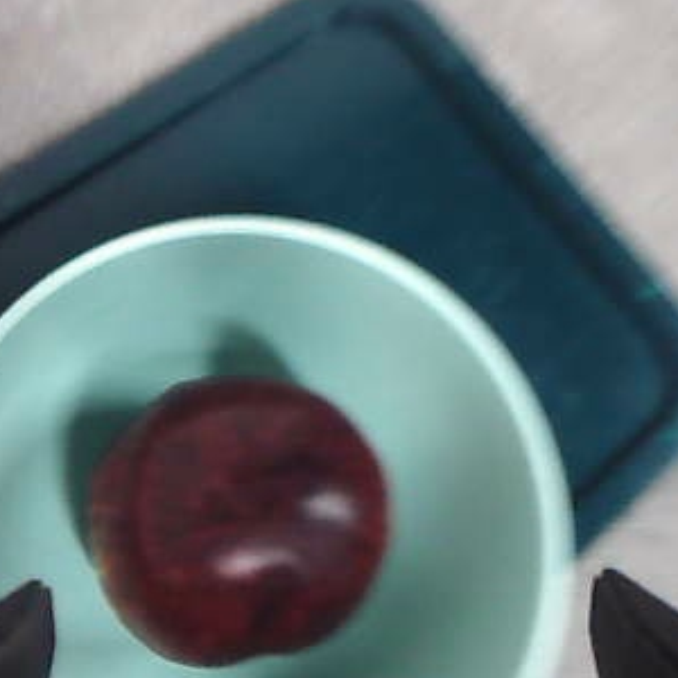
Were the red apple exchanged with an item placed at the very middle of the picture, in which direction, right or left, would the red apple be carried?

right

Pushing the red apple rightward: does that bring it nearer the image centre?

yes

